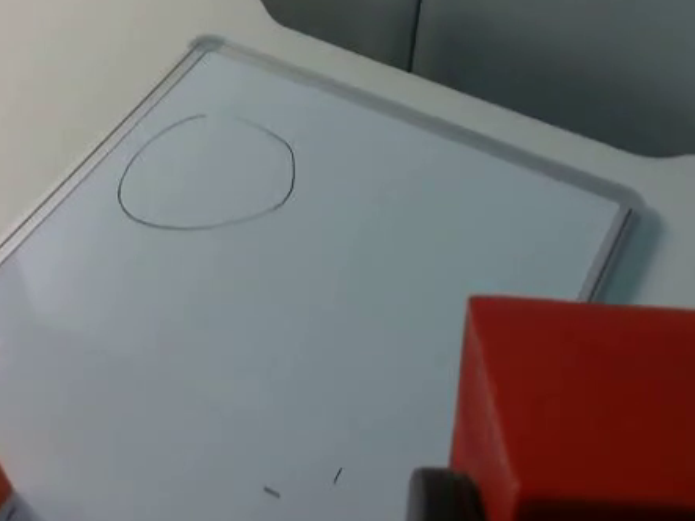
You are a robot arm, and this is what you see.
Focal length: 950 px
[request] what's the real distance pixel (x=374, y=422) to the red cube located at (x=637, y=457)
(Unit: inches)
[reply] 20.1 inches.
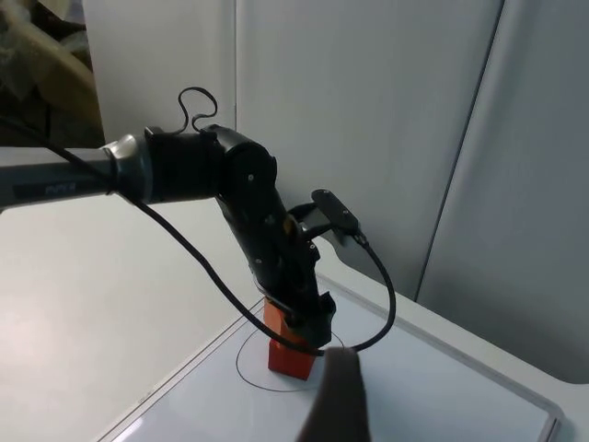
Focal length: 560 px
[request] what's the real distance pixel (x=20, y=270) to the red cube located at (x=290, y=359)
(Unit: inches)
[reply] 16.2 inches.
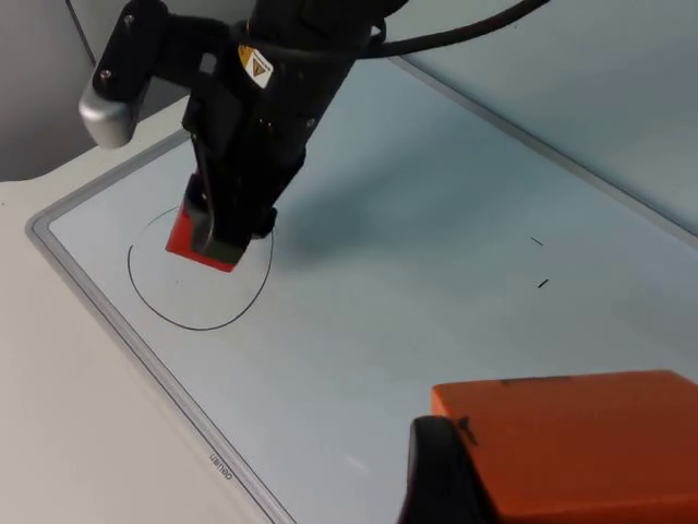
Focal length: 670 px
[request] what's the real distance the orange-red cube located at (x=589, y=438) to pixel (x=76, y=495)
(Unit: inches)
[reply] 16.4 inches.
